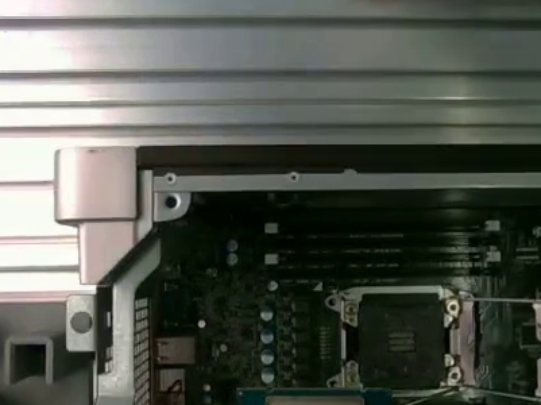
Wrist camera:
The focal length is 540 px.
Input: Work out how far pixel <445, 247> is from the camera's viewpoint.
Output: Pixel <445, 247> is at a depth of 14 inches.
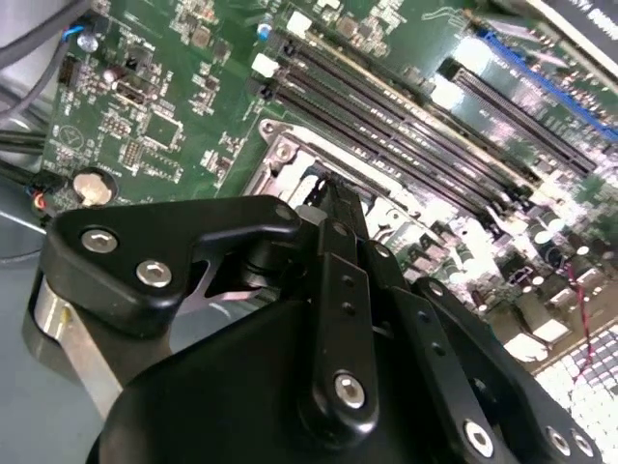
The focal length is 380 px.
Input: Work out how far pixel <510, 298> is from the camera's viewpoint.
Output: Pixel <510, 298> is at a depth of 10 inches.
